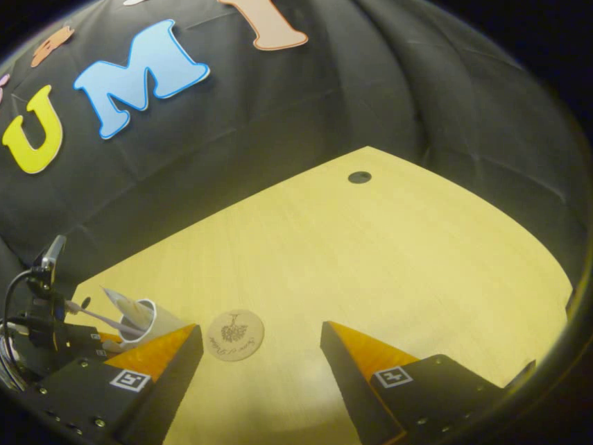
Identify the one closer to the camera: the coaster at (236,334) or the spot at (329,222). the coaster at (236,334)
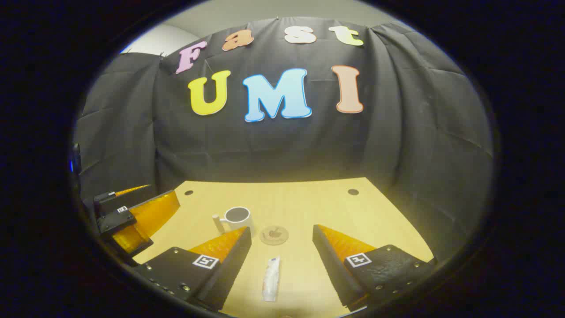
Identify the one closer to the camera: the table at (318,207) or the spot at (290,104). the table at (318,207)
